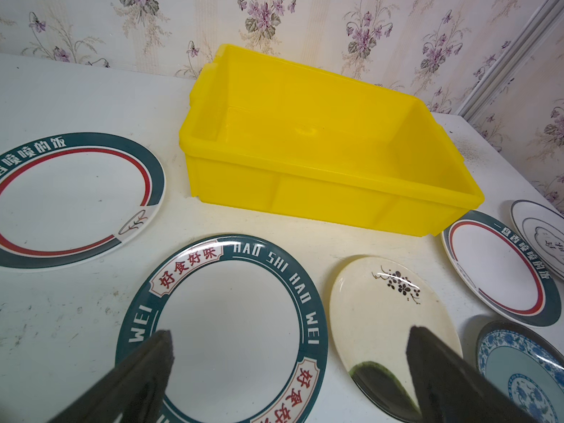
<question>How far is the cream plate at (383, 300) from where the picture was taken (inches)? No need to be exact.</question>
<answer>11 in.</answer>
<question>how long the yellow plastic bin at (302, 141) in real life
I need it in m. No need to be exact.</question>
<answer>0.36 m.</answer>
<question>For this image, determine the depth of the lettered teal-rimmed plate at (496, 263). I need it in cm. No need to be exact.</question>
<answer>38 cm.</answer>
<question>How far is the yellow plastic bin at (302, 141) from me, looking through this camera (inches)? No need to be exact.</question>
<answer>17 in.</answer>
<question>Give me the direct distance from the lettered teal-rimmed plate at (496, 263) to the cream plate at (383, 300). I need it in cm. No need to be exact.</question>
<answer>23 cm.</answer>
